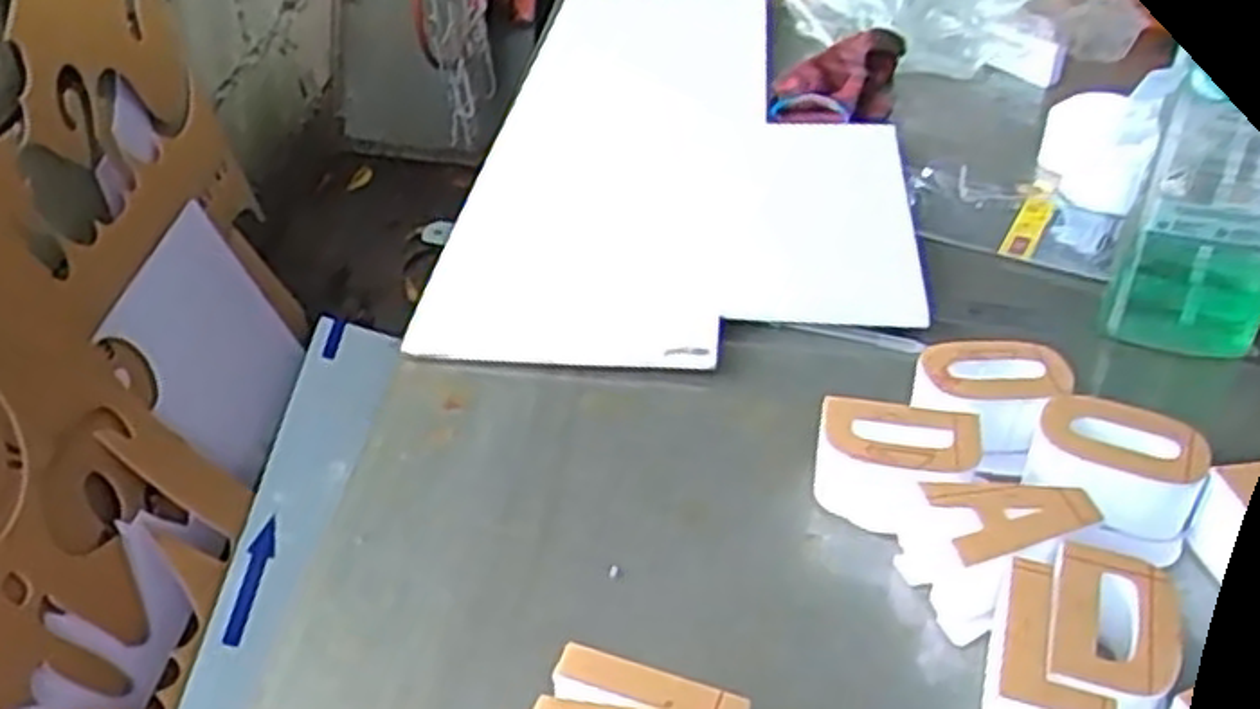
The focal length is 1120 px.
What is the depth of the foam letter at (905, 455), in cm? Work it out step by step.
Edge pixels: (814, 461), (979, 461)
True size ≈ 8.9 cm
Size in pixels = 979 - 814 = 165 px
Depth = focal length × true size / size in pixels = 1120 × 8.9 / 165 = 60.4 cm
